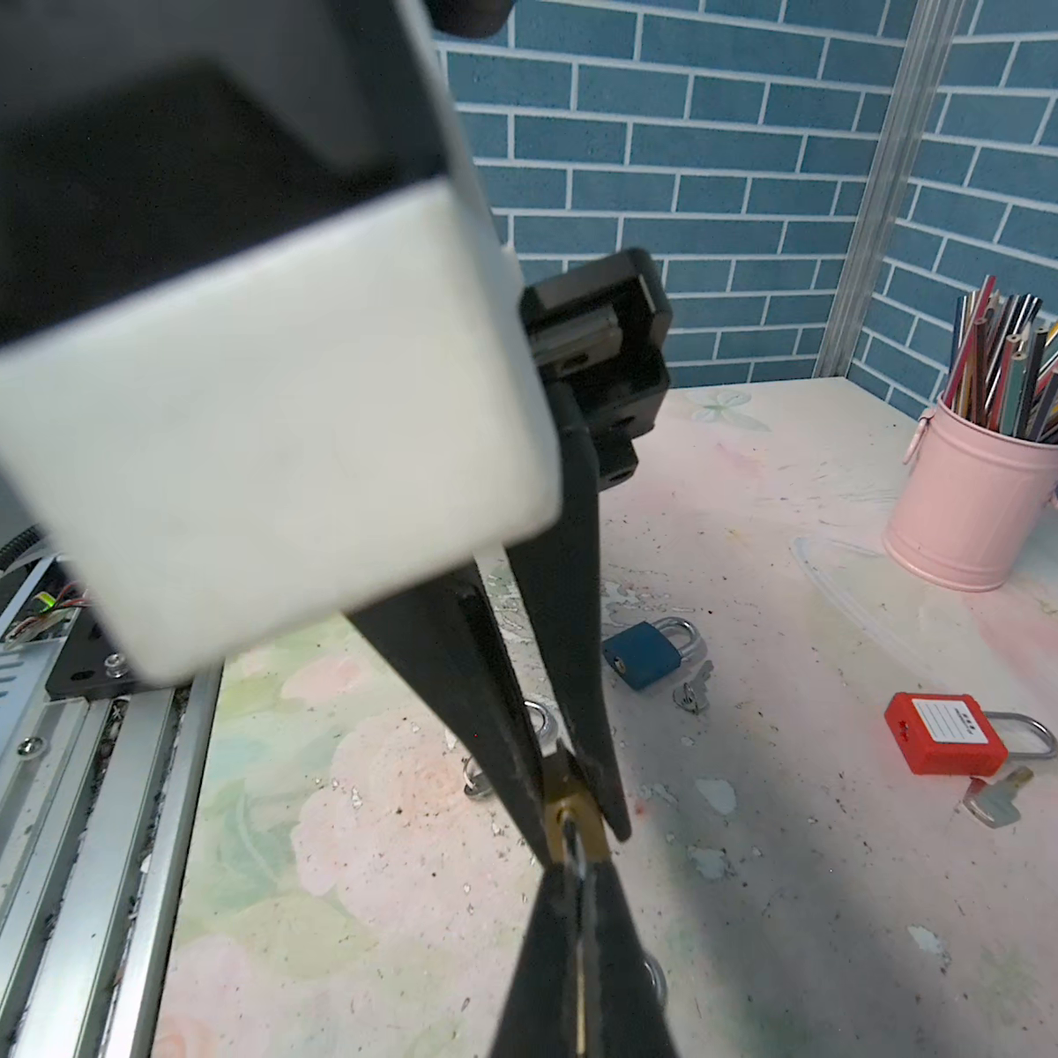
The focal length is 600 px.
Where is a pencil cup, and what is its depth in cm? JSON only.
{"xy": [983, 487], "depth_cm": 41.1}
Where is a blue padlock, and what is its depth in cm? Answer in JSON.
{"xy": [642, 655], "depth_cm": 36.3}
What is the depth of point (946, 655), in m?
0.398
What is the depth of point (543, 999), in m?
0.067
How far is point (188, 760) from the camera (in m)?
0.304
